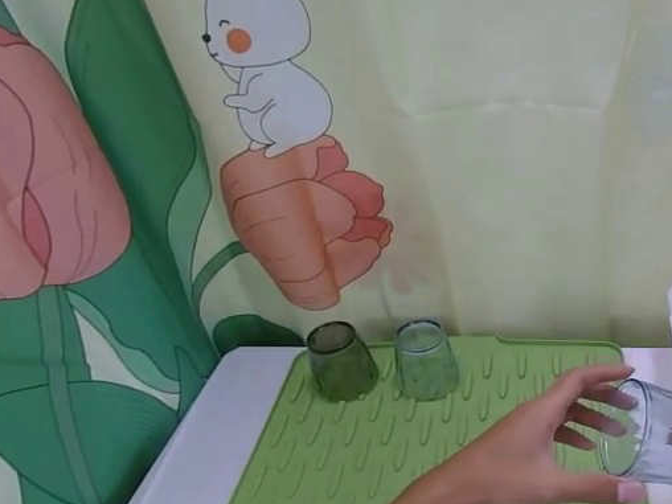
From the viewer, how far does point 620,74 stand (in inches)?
21.52

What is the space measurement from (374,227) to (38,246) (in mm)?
333

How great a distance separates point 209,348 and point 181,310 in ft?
0.257

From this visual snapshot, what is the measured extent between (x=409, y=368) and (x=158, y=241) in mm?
346

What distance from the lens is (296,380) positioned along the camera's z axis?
0.780m

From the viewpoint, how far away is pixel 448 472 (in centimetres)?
39.1

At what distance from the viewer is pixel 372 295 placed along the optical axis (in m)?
0.828

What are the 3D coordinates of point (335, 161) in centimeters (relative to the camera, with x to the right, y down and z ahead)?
(0.2, -11.3, 72.2)

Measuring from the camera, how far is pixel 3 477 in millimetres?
611

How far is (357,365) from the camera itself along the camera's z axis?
729 millimetres

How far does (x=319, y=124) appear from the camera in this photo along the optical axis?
0.694 meters

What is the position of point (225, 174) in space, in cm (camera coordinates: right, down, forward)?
(-11.1, -9.1, 71.3)

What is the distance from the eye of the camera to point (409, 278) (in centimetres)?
79.5

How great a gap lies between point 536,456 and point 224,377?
516 millimetres

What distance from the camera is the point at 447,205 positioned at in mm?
688

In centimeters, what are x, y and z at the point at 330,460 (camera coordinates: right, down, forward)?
(-0.4, 24.0, 65.8)
